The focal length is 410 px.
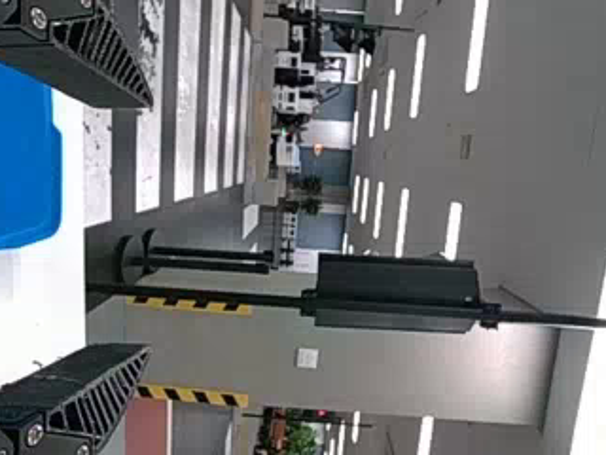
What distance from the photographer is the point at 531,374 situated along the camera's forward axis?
2.405m

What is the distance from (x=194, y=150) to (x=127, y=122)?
1.260m

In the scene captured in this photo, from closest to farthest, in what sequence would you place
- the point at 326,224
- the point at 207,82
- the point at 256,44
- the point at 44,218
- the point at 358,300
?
the point at 44,218
the point at 358,300
the point at 207,82
the point at 256,44
the point at 326,224

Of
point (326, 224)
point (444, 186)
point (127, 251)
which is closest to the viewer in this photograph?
point (127, 251)

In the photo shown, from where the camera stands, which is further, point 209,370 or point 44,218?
point 209,370

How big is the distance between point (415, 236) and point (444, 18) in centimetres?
272.6

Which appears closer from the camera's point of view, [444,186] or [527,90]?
[527,90]

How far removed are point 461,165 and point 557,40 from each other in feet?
5.208

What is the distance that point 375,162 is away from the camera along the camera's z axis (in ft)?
25.656

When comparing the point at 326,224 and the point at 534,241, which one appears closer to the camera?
the point at 534,241

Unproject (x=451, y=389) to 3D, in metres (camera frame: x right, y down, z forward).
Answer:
(0.882, 0.964, 2.431)

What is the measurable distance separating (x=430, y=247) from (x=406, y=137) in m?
2.210

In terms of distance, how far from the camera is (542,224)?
2653mm

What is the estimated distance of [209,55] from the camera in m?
3.801

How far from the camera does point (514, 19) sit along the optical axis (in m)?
3.188

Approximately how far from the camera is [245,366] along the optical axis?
2.451 meters

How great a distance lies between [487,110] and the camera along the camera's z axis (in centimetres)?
355.7

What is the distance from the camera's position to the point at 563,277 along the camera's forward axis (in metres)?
2.403

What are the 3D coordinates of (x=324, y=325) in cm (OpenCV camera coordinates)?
(9.3, 42.0, 176.7)

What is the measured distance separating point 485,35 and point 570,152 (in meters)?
1.834

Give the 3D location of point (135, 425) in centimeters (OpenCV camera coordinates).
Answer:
(-116.6, 137.9, 283.5)

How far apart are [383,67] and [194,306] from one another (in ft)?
21.574

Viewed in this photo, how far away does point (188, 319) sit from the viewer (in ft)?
7.902
